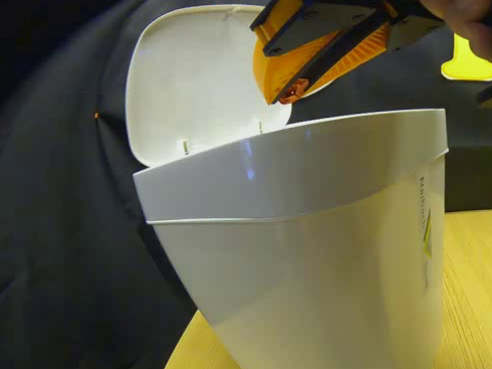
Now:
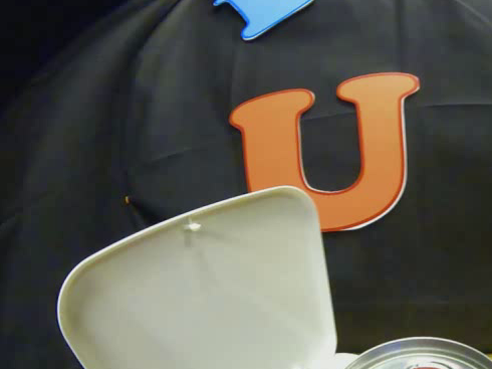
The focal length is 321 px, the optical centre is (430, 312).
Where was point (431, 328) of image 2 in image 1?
hidden
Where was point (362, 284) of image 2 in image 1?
hidden
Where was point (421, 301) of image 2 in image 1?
hidden
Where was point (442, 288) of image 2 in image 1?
hidden
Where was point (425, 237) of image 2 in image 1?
[360, 101]
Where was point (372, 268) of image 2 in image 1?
hidden
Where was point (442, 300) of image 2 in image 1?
hidden
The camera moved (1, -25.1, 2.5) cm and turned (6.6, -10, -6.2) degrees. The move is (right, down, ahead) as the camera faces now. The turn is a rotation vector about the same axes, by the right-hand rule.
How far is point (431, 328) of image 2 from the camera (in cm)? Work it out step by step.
Same point in image 1: hidden, so can't triangulate
Depth by eye: about 57.6 cm
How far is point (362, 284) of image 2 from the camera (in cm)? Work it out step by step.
Same point in image 1: hidden, so can't triangulate
Depth by eye: about 52.7 cm
